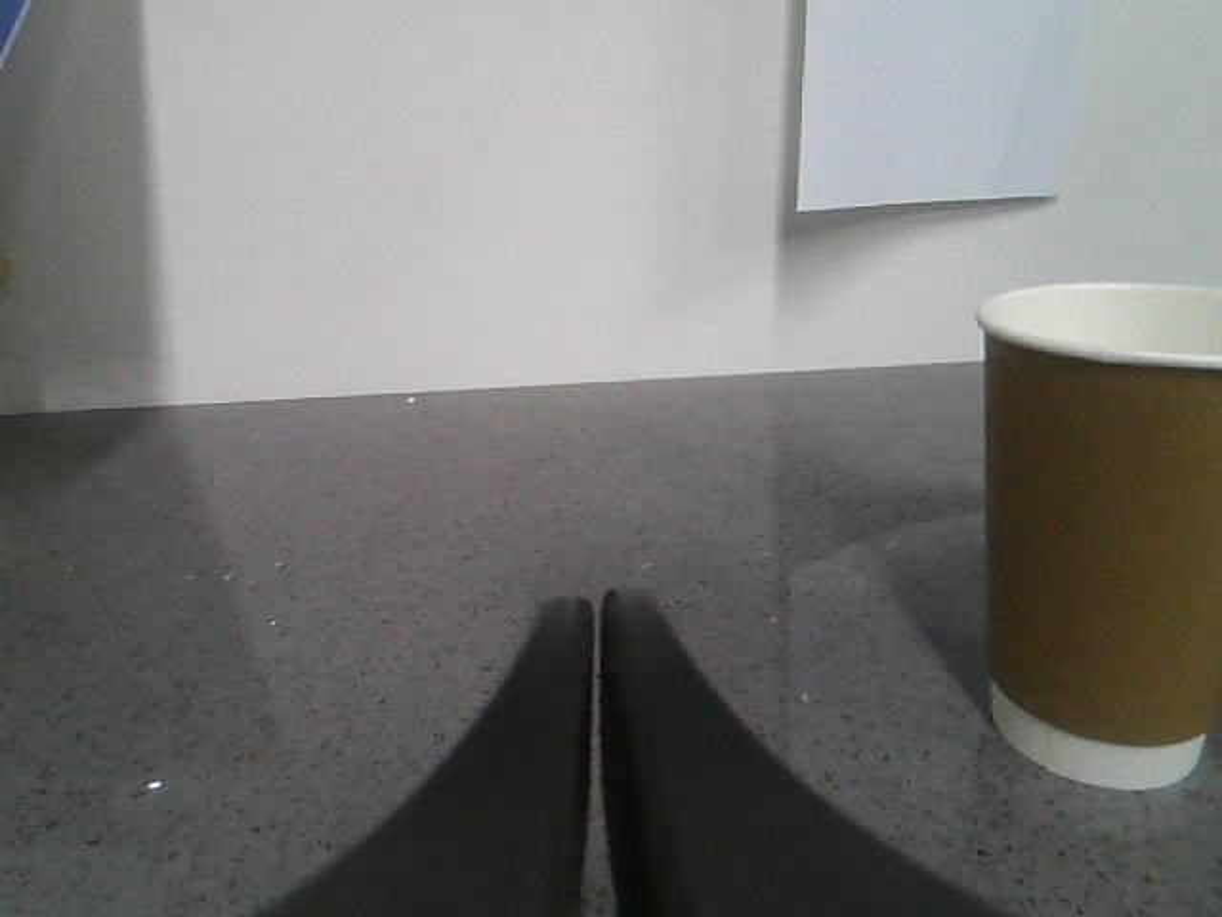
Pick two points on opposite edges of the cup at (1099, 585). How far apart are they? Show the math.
True span ≈ 14.8 cm
Edge pixels: (1099, 283), (1099, 786)
Span in the image = 786 − 283 = 503 px
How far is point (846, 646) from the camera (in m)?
0.34
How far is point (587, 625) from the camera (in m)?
0.11
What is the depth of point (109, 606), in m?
0.39
